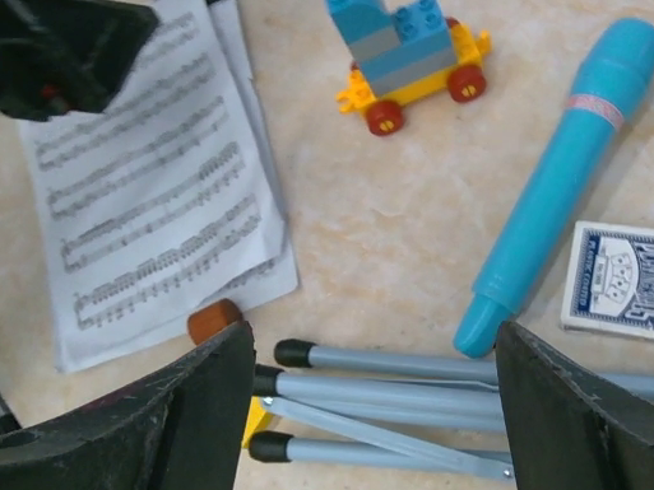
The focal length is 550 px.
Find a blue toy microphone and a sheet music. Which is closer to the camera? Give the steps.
Blue toy microphone: pixel (617, 69), depth: about 33.3 cm
Sheet music: pixel (158, 209), depth: about 45.1 cm
Compare the depths: 33.3 < 45.1
Answer: blue toy microphone
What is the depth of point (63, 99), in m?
0.321
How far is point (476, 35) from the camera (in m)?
0.424
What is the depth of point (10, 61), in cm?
29.6
